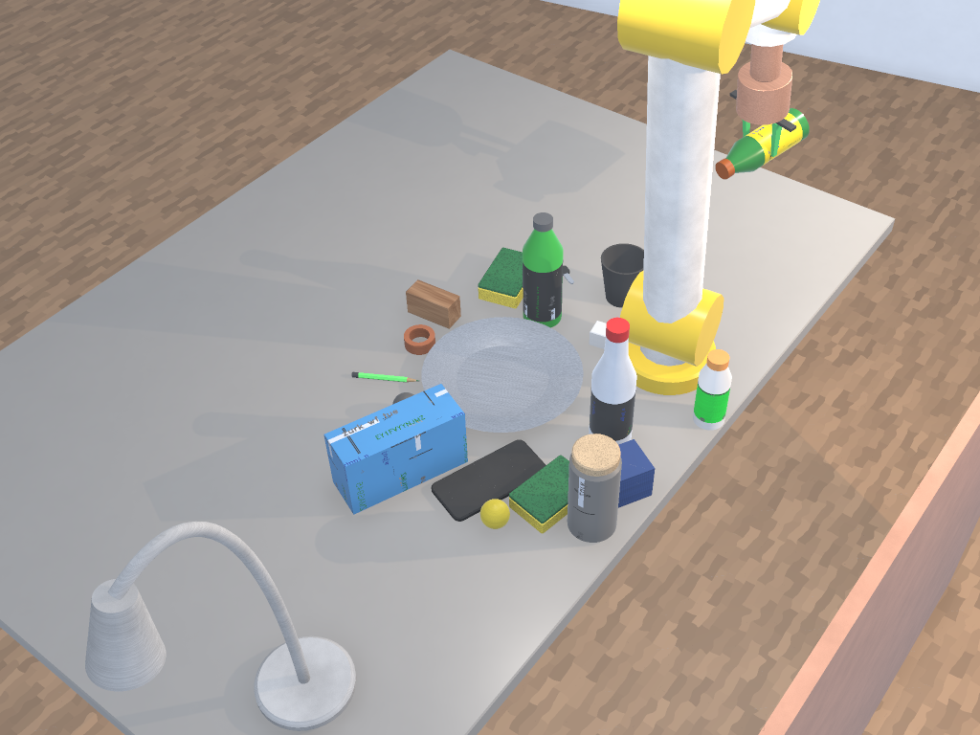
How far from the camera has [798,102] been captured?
3.736 m

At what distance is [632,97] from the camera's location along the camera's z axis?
3787 millimetres

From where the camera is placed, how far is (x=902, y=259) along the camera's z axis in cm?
317.2

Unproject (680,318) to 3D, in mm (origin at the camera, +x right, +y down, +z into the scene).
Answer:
(269, -69, 1617)

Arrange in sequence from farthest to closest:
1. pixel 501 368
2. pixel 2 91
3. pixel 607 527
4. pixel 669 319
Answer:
pixel 2 91
pixel 501 368
pixel 669 319
pixel 607 527

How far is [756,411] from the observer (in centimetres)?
279.0

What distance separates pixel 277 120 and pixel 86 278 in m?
0.887

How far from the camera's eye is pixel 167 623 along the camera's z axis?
4.735ft

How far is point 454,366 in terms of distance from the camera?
1742 mm

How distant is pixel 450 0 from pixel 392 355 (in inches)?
112.37

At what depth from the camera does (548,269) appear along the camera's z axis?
5.638 feet

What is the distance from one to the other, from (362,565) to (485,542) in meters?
0.165

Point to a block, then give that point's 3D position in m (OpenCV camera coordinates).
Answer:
(434,303), at (-0.087, -0.099, 1.788)

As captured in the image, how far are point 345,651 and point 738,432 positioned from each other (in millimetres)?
1566

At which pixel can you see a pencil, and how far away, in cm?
[382,377], 172.9 cm

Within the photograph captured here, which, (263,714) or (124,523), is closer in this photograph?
(263,714)

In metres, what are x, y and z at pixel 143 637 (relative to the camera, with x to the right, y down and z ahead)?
(-0.316, 0.246, 1.044)

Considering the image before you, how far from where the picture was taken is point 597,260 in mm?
1917
